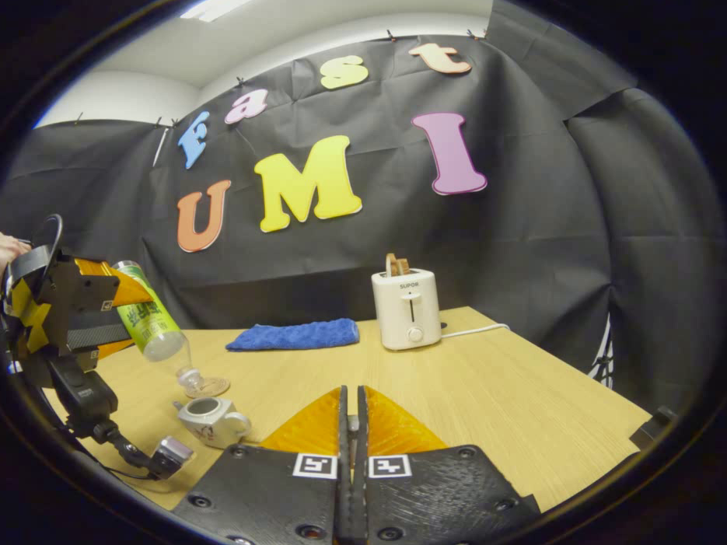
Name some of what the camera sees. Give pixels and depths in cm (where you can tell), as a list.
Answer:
- bottle (153, 328)
- coaster (207, 386): 34.6 cm
- wooden table (517, 389): 24.4 cm
- blue cloth (294, 333): 62.5 cm
- lidless teapot (211, 420): 17.1 cm
- white toaster (407, 308): 46.7 cm

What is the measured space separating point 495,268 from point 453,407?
0.504 m

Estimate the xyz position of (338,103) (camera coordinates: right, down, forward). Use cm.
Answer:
(-8.9, -72.4, 72.5)

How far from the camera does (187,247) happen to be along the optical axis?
2.832 ft

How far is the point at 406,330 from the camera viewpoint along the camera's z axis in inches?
18.46

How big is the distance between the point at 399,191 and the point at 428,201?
89 mm

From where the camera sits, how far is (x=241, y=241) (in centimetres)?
80.9

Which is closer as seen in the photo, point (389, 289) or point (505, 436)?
point (505, 436)

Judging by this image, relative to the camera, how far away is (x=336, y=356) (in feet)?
1.621

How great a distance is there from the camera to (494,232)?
611mm

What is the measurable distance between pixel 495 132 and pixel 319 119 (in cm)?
61.1

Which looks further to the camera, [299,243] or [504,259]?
[299,243]

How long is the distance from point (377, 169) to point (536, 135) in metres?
0.543

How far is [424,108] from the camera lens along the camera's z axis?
2.052ft

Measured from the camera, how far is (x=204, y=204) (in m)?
0.860

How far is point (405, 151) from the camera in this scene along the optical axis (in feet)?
2.140

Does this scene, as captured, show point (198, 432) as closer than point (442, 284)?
Yes

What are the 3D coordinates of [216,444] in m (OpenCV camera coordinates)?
(-0.160, 0.211, 0.169)
